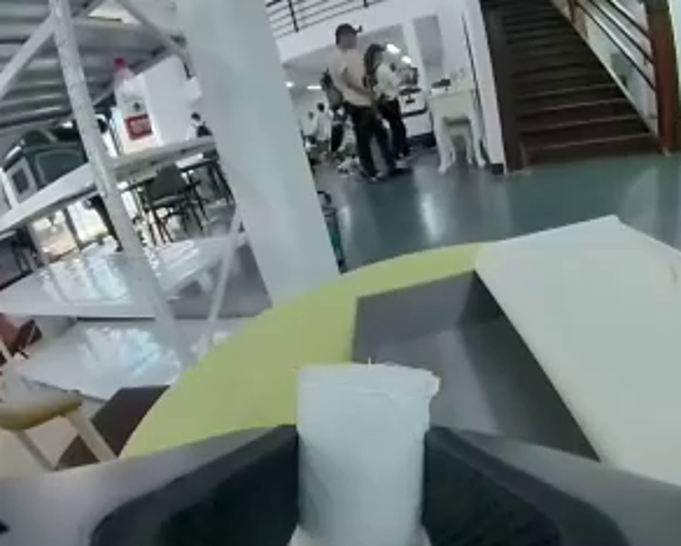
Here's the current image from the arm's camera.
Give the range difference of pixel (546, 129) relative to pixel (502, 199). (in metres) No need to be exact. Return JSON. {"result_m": 0.6}
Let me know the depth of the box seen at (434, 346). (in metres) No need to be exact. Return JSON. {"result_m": 0.3}
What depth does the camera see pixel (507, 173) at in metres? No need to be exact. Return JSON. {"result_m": 2.7}
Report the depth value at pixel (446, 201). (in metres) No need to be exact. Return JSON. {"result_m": 2.4}
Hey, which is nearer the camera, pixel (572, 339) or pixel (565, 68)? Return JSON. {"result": "pixel (572, 339)"}
